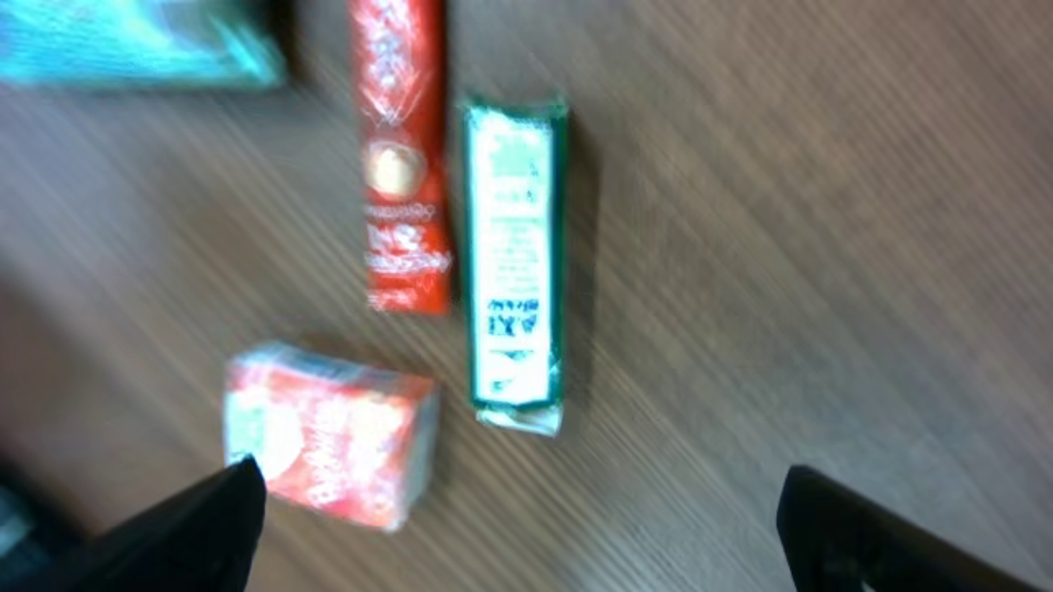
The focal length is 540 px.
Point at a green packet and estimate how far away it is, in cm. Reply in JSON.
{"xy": [514, 134], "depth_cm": 15.2}
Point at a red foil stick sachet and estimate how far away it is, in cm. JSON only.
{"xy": [397, 25], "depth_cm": 17.1}
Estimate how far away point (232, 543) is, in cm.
8.5
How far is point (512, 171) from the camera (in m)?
0.155
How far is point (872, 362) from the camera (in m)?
0.180
